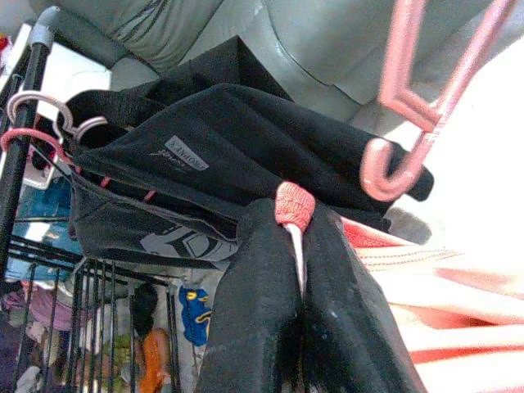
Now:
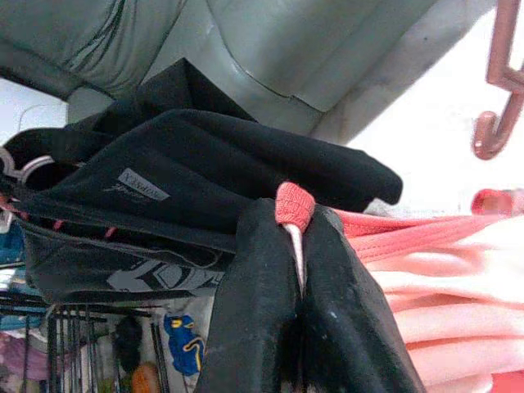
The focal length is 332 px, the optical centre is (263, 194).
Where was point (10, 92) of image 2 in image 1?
[60, 56]
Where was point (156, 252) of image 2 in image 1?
[189, 220]
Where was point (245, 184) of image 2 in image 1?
[281, 164]
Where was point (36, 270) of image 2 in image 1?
[80, 223]
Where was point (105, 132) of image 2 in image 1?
[156, 99]
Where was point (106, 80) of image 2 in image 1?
[150, 53]
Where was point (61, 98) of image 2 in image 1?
[106, 66]
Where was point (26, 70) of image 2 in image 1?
[77, 36]
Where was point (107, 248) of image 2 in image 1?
[145, 210]
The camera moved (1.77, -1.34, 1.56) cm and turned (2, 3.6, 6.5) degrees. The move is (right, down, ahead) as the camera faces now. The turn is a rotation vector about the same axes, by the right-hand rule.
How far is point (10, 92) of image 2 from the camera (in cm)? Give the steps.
Same point in image 1: (60, 56)
Lens distortion: small
With the camera's turn undone = (60, 56) rotated by (-2, -3.6, -6.5) degrees = (19, 89)
Shift in x = 19 − 10 = 9 px, too small to triangulate
Depth by eye ≈ 99.3 cm
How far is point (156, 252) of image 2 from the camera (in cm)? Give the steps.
Same point in image 1: (189, 220)
Lens distortion: small
With the camera's turn undone = (189, 220) rotated by (-2, -3.6, -6.5) degrees = (171, 242)
Shift in x = 171 − 156 = 15 px
Pixels from centre = 171 − 263 = -92 px
Depth = (focal length × move right − pixels from centre × move ahead) ÷ shift = (332 × 1.77 − (-92) × 1.56) ÷ 15 = (587.64 − (-143.52)) ÷ 15 = 731.16 ÷ 15 = 48.7 cm
